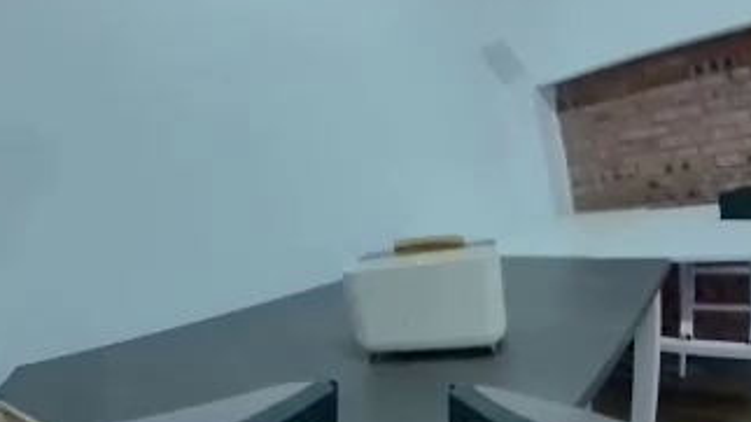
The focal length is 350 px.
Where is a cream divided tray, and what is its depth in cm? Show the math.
Location: (427, 299)
Endpoints: (349, 299), (503, 290)
Size in pixels = sqrt((503 - 349)^2 + (299 - 290)^2) = 154 px
Actual size: about 18.9 cm
Distance from the camera = focal length * actual size / size in pixels = 350 * 18.9 / 154 = 43.0 cm
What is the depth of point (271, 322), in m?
0.688
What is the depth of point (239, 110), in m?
0.855
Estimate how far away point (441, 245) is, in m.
0.509
